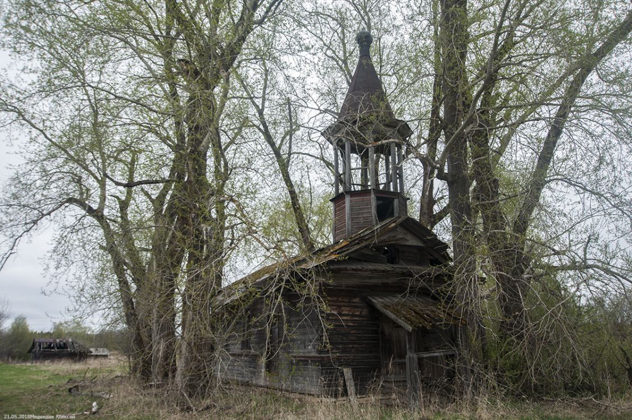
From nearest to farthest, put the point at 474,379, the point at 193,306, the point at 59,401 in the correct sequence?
the point at 193,306
the point at 474,379
the point at 59,401

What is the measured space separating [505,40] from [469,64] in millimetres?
1088

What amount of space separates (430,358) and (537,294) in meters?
4.64

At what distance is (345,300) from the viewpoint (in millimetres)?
11891

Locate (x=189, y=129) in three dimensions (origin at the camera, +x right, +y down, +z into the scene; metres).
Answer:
(-3.14, -1.98, 10.93)

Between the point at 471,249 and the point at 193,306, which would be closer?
the point at 193,306

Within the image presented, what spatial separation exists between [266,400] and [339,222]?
576cm

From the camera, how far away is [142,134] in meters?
9.99

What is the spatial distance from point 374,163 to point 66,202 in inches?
372

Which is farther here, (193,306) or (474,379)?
(474,379)

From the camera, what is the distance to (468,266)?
968 cm

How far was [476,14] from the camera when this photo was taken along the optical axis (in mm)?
9922

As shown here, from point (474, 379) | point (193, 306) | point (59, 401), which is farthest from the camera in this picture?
point (59, 401)

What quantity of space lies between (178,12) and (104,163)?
4251 millimetres

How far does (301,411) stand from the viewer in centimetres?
959

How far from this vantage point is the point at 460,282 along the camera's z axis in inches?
381

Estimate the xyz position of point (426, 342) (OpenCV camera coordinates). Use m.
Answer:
(3.23, 3.86, 12.91)

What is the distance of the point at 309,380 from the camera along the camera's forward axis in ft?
37.4

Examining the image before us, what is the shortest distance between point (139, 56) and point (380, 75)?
1131 cm

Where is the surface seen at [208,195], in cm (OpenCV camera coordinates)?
(-238, -33, 981)

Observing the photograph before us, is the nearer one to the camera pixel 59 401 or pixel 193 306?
pixel 193 306

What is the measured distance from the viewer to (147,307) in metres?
9.49

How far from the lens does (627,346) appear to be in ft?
38.1
